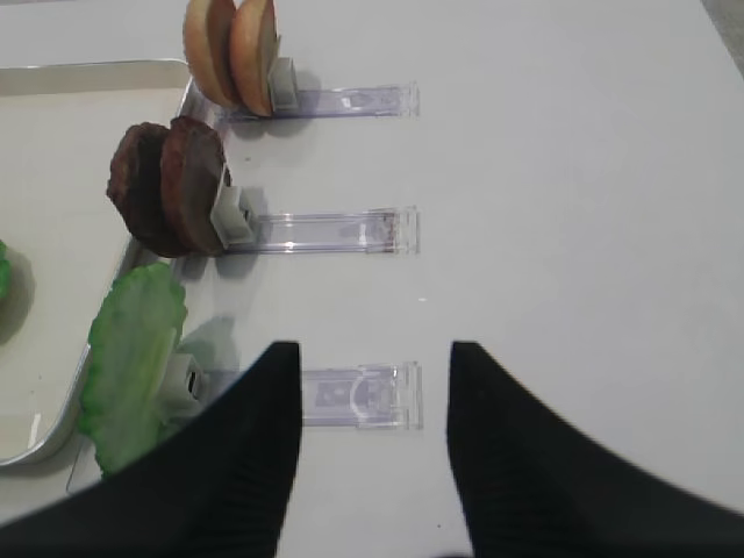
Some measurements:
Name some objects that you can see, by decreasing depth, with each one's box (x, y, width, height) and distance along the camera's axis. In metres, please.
- white tray: [0, 60, 189, 407]; 0.510 m
- clear plastic rail: [222, 83, 198, 40]; 0.497 m
- clear plastic rail: [227, 207, 193, 46]; 0.409 m
- green lettuce leaf: [0, 241, 10, 59]; 0.395 m
- brown burger patty: [160, 116, 66, 139]; 0.355 m
- brown burger patty: [107, 123, 82, 134]; 0.345 m
- clear plastic rail: [205, 362, 218, 68]; 0.335 m
- green lettuce leaf: [79, 263, 108, 214]; 0.278 m

